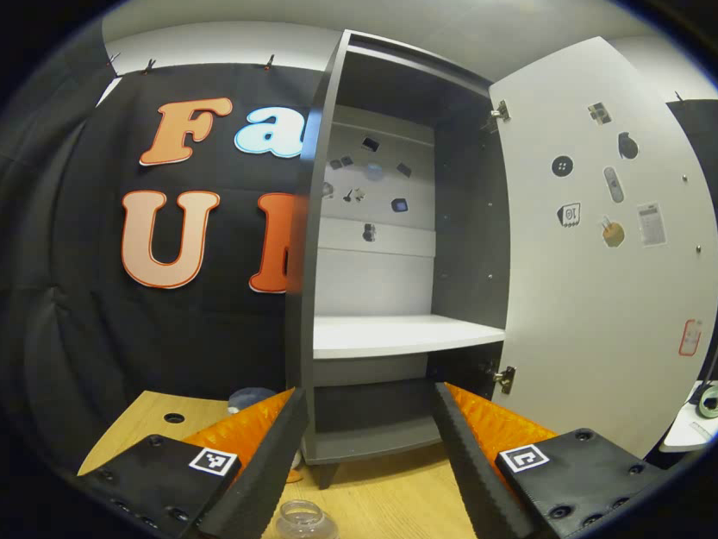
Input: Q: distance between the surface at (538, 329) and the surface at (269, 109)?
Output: 97.6cm
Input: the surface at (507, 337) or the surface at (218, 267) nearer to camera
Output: The surface at (507, 337)
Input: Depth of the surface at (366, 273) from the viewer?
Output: 61.1cm
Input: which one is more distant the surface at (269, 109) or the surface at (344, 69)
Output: The surface at (269, 109)
